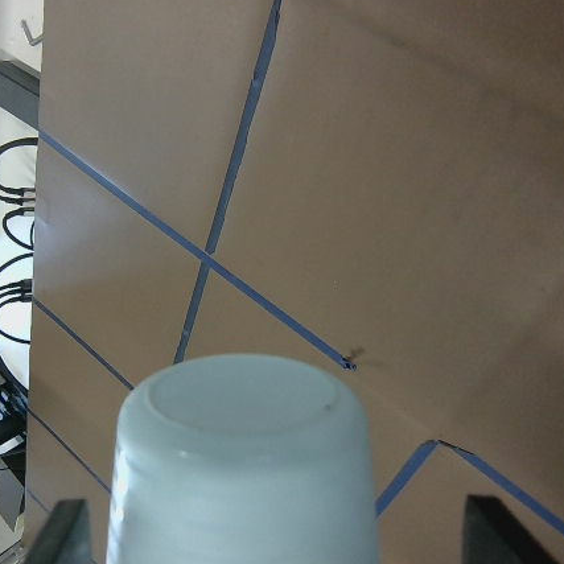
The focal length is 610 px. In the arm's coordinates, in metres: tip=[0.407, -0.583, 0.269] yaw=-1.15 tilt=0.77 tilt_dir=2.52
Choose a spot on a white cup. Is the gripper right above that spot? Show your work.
White cup: pixel (243, 501)
Going straight down, the gripper lands at: (561, 215)
Offset right in the picture ≈ 0.010 m (as if seen from straight overhead; perspective puts the point's pixel left of the landing spot)
Offset up in the picture ≈ 0.030 m (as if seen from straight overhead; perspective puts the point's pixel below the landing spot)
Picture right, in the arm's axes = (cos(yaw), sin(yaw)) = (cos(-1.15), sin(-1.15)) = (0.408, -0.913)
Picture up, in the arm's axes = (-sin(yaw), cos(yaw)) = (0.913, 0.408)
Move = offset right × picture right + offset up × picture up = 0.010 × (0.408, -0.913) + 0.030 × (0.913, 0.408) = (0.031, 0.003) m
Goal = tip + move = (0.407, -0.583) + (0.031, 0.003) = (0.438, -0.580) m
Distance to move = √(0.031² + 0.003²) = 0.031 m
Lined up (within 0.02 m)? 0.031 ≥ 0.02, so no
